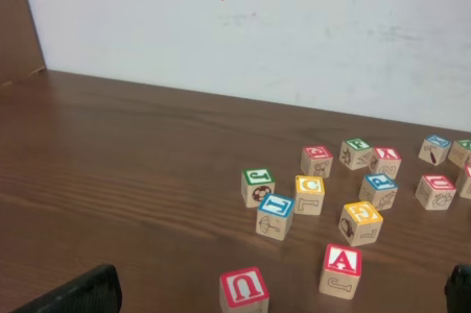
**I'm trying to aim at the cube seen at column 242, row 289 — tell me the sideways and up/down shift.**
Approximately 2.7 centimetres left and 11.9 centimetres down.

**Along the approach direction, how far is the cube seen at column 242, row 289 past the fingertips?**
Around 11.2 centimetres forward.

